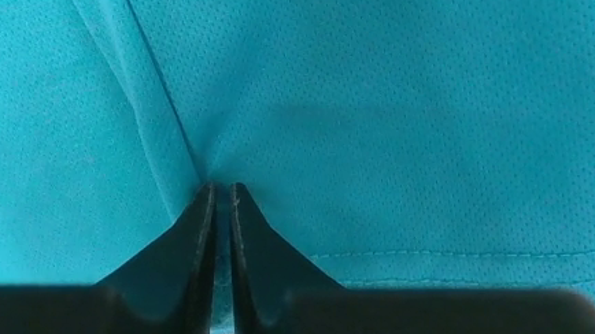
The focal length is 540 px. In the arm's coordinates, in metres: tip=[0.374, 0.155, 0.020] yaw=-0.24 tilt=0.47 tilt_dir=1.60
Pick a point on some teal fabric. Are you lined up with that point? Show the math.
Teal fabric: pixel (76, 6)
Where the gripper would land: (222, 190)
Offset right in the picture ~ -0.037 m
Offset up in the picture ~ 0.051 m
Picture right, in the arm's axes = (cos(yaw), sin(yaw)) = (cos(-0.24), sin(-0.24)) = (0.971, -0.238)
Picture up, in the arm's axes = (-sin(yaw), cos(yaw)) = (0.238, 0.971)
Move = offset right * picture right + offset up * picture up = -0.037 * (0.971, -0.238) + 0.051 * (0.238, 0.971) = (-0.024, 0.058) m
Target = tip + move = (0.374, 0.155) + (-0.024, 0.058) = (0.350, 0.213) m
Length of the move = sqrt((-0.024)**2 + 0.058**2) = 0.063 m
Lined up (within 0.02 m)? 0.063 >= 0.02, so no
